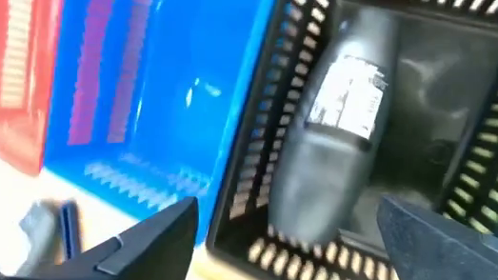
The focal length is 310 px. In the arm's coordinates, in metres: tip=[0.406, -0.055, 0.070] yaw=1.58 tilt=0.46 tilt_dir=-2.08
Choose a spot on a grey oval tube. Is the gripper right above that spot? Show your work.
Grey oval tube: pixel (345, 133)
Going straight down, the gripper lands at: (319, 193)
Error right in the image ≈ 0.010 m
Error up in the image ≈ 0.027 m
Image right, in the arm's axes = (cos(yaw), sin(yaw)) = (cos(1.58), sin(1.58)) = (-0.009, 1.000)
Image up, in the arm's axes = (-sin(yaw), cos(yaw)) = (-1.000, -0.009)
Move = error right × image right + error up × image up = 0.010 × (-0.009, 1.000) + 0.027 × (-1.000, -0.009) = (-0.027, 0.010) m
New position = tip + move = (0.406, -0.055) + (-0.027, 0.010) = (0.379, -0.045) m
Distance to move = √((-0.027)² + 0.010²) = 0.029 m
Lined up (within 0.02 m)? 0.029 ≥ 0.02, so no
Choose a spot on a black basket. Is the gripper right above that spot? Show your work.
Black basket: pixel (478, 133)
Going straight down, the gripper lands at: (319, 193)
Error right in the image ≈ 0.067 m
Error up in the image ≈ 0.026 m
Image right, in the arm's axes = (cos(yaw), sin(yaw)) = (cos(1.58), sin(1.58)) = (-0.009, 1.000)
Image up, in the arm's axes = (-sin(yaw), cos(yaw)) = (-1.000, -0.009)
Move = error right × image right + error up × image up = 0.067 × (-0.009, 1.000) + 0.026 × (-1.000, -0.009) = (-0.027, 0.067) m
New position = tip + move = (0.406, -0.055) + (-0.027, 0.067) = (0.379, 0.012) m
Distance to move = √((-0.027)² + 0.067²) = 0.072 m
Lined up (within 0.02 m)? 0.072 ≥ 0.02, so no
